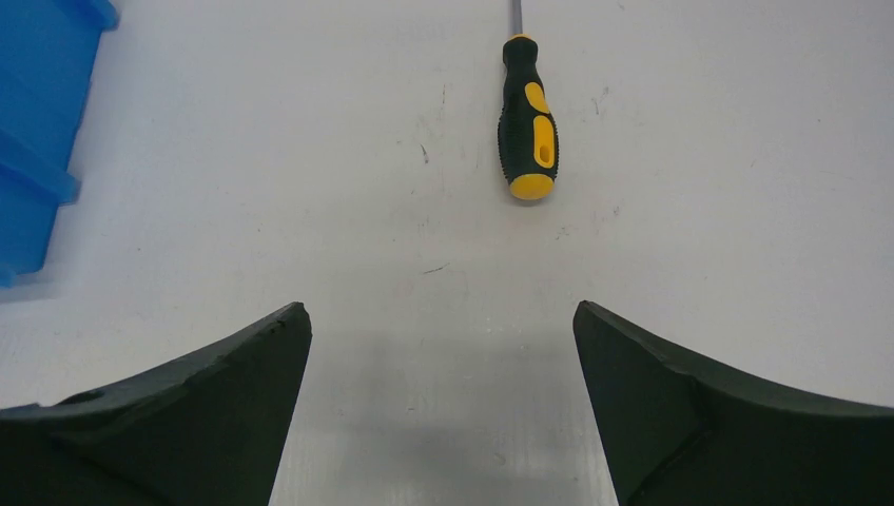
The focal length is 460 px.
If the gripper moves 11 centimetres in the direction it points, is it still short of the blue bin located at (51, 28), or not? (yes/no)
Yes.
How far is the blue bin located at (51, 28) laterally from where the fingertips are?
Left 22.8 centimetres.
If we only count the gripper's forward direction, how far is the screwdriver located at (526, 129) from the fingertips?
10.6 centimetres.
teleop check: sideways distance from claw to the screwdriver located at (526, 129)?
Right 3.9 centimetres.
